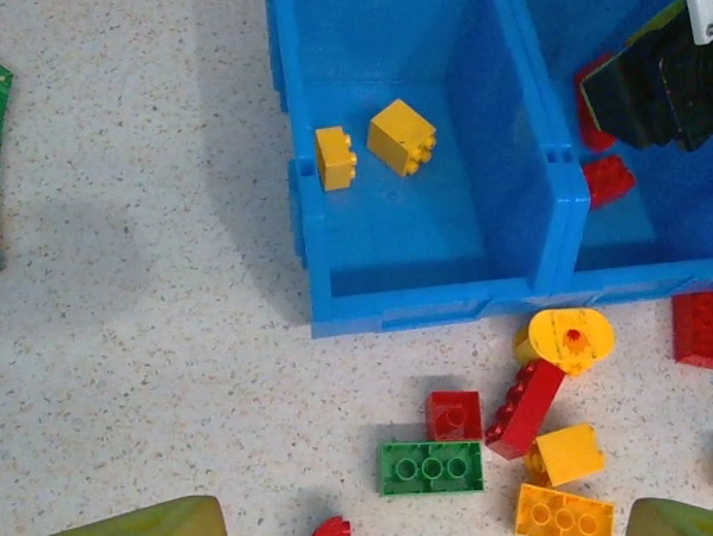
Q1. will need to grip the yellow block at <402, 138>, how wide is it
A1. For the yellow block at <402, 138>, the width is 5.0 cm.

Q2. Check the length of the green brick at <411, 467>.
A2. End to end, the green brick at <411, 467> spans about 6.4 cm.

Q3. Find the true width of the green brick at <411, 467>.
A3. The width of the green brick at <411, 467> is 3.0 cm.

Q4. dist the yellow block at <402, 138> to the green brick at <411, 467>?
A4. The estimated distance from the green brick at <411, 467> to the yellow block at <402, 138> is 23.4 cm.

Q5. How far into the scene is the yellow block at <402, 138>, counting from the camera?
A5. In this image, the depth of the yellow block at <402, 138> is roughly 39.6 cm.

